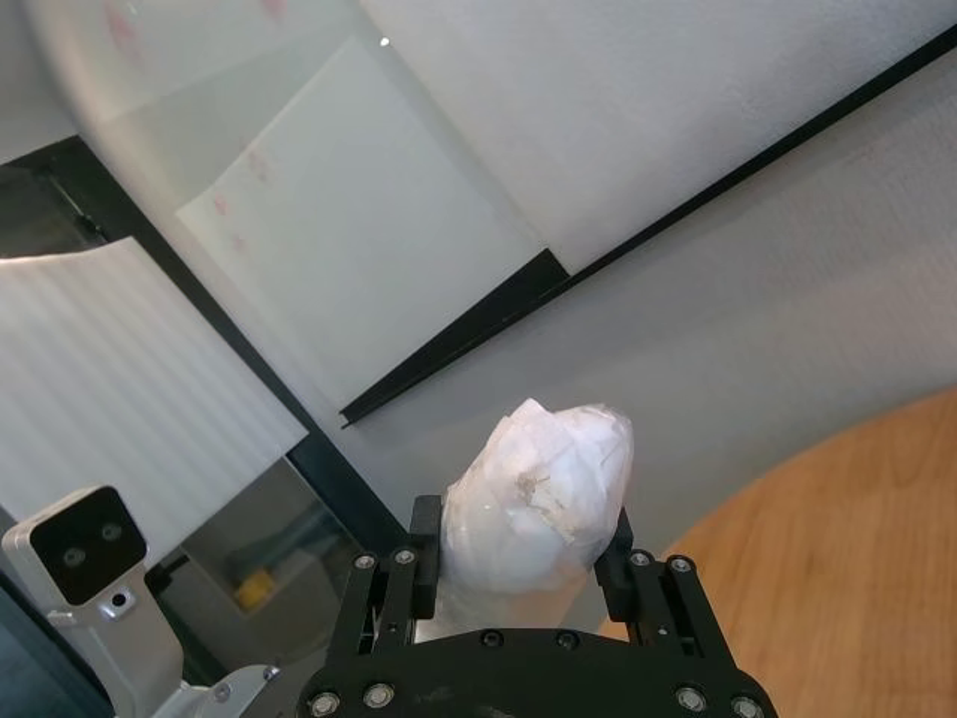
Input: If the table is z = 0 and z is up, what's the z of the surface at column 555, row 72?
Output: About 419 mm.
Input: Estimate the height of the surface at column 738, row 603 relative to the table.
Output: About 0 mm.
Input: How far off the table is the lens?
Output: About 303 mm.
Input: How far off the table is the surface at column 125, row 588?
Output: About 296 mm.
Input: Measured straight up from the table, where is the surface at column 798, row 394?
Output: About 16 mm.
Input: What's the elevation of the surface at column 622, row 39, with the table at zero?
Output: About 393 mm.
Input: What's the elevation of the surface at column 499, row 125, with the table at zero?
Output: About 430 mm.
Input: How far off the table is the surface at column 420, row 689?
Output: About 258 mm.
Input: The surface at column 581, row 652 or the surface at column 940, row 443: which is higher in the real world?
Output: The surface at column 581, row 652.
